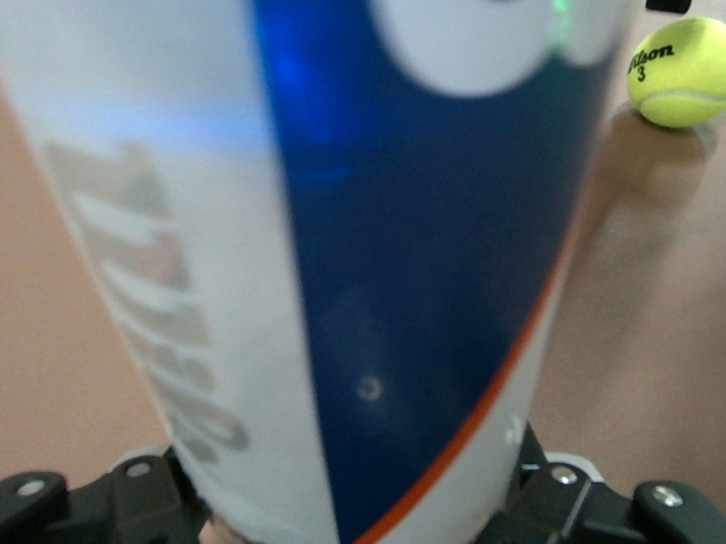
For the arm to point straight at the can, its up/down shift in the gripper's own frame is 9.0 cm up.
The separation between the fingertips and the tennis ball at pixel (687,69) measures 28.0 cm.
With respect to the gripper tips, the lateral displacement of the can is 0.9 cm left.
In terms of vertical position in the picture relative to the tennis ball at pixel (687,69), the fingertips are further down.
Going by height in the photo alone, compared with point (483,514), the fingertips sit higher.
